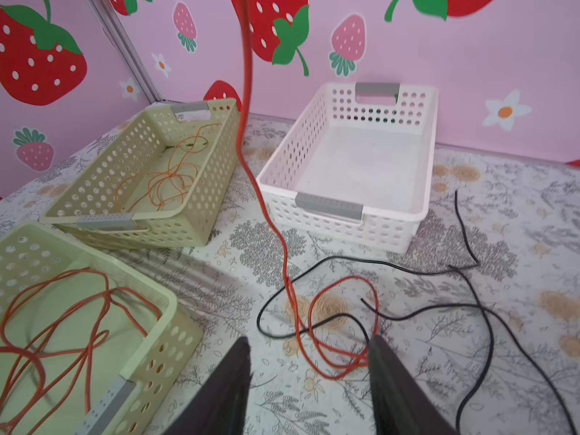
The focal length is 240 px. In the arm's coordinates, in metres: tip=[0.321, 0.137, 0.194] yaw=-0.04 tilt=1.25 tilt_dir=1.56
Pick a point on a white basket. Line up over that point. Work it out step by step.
White basket: at (277, 161)
Going straight down, the gripper lands at: (326, 418)
Gap right in the image: about -0.052 m
Gap up in the image: about 0.267 m
Image right, in the arm's axes = (cos(yaw), sin(yaw)) = (cos(-0.04), sin(-0.04)) = (0.999, -0.040)
Image up, in the arm's axes = (-sin(yaw), cos(yaw)) = (0.040, 0.999)
Move = gap right * image right + gap up * image up = -0.052 * (0.999, -0.040) + 0.267 * (0.040, 0.999) = (-0.041, 0.269) m
Target = tip + move = (0.321, 0.137) + (-0.041, 0.269) = (0.280, 0.406) m
Length of the move = sqrt((-0.041)^2 + 0.269^2) = 0.272 m
Lined up before the move (within 0.02 m)? 0.272 >= 0.02, so no
